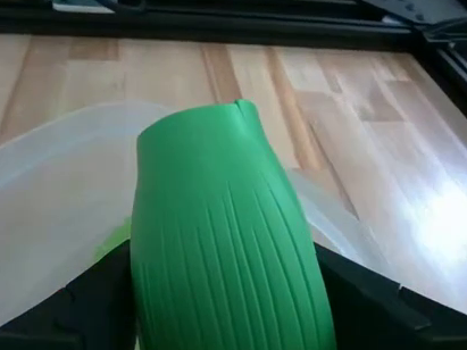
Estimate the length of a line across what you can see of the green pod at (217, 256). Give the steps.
Actual size ≈ 3.9 cm
Endpoints: (132, 266), (312, 246)
Size in pixels = √((312 − 132)² + (266 − 246)²) = 181 px
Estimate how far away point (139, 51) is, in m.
0.30
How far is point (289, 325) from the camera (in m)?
0.07
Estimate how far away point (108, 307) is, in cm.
6.9
